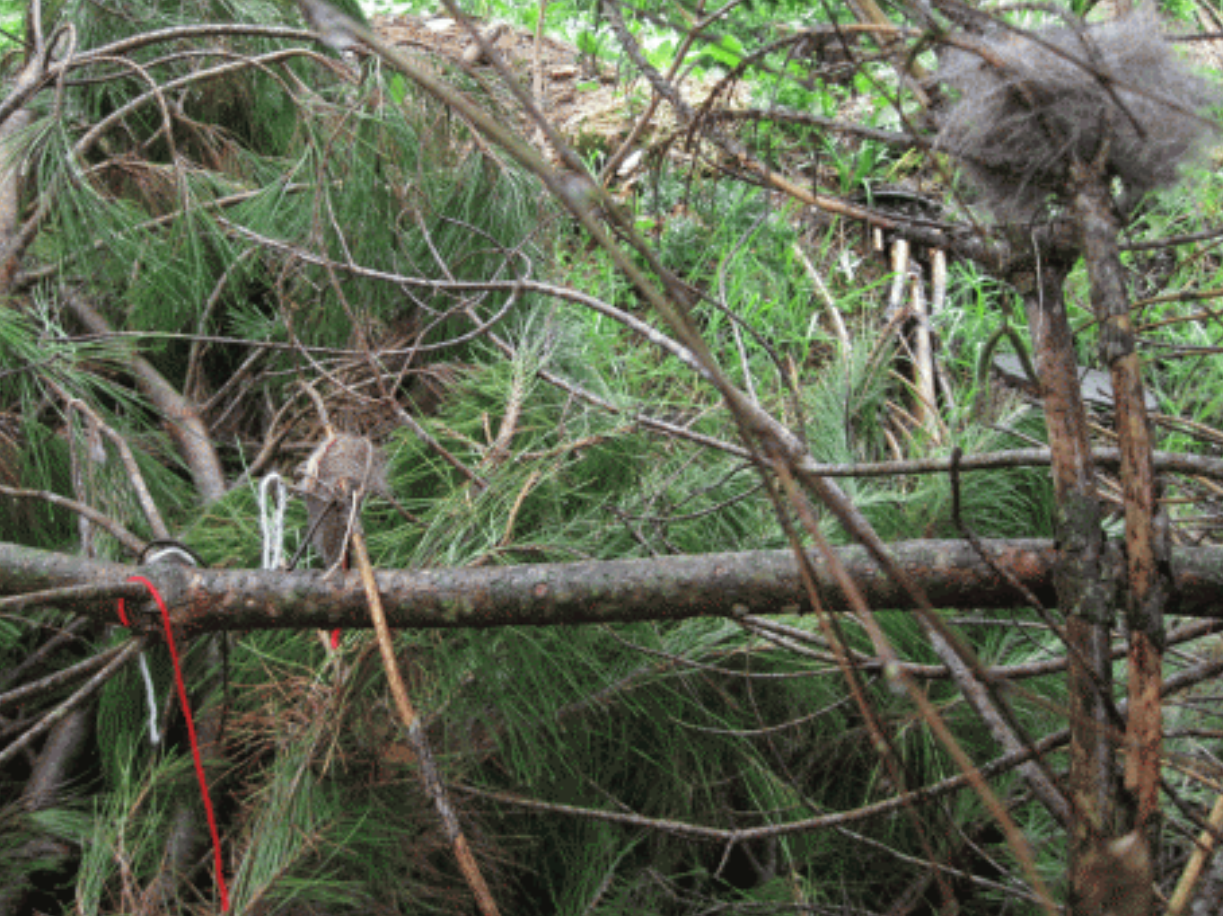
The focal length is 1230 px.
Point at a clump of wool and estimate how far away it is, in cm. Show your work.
Position in the image: (1073, 111)
Opposite edges: (941, 127), (1221, 92)
Span in the image = sqrt((1221 - 941)**2 + (127 - 92)**2) = 282 px
Actual span ~ 12.2 cm
Distance = focal length * actual span / span in the image = 1230 * 12.2 / 282 = 53.2 cm
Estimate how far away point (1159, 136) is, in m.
0.520
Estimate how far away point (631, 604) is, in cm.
64.1
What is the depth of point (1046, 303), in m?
0.528
